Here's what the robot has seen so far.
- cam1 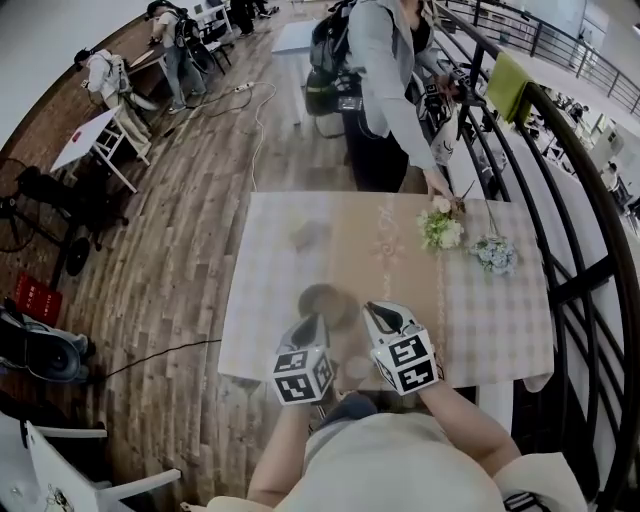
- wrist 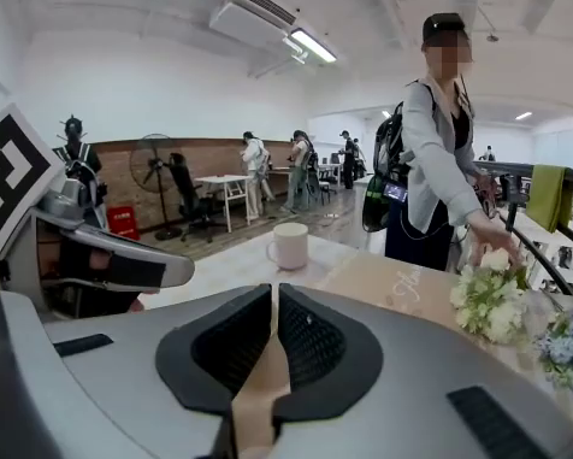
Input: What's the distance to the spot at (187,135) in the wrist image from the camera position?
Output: 2.30 m.
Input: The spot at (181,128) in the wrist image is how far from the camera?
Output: 2.19 m.
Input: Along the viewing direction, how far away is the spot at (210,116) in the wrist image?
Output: 2.44 m.
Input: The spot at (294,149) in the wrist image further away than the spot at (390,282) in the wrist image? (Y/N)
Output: Y.
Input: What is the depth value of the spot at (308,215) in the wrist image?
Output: 3.06 m.
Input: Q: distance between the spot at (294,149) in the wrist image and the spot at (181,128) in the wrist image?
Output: 1.89 m.
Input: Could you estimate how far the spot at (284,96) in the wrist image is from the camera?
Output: 3.40 m.
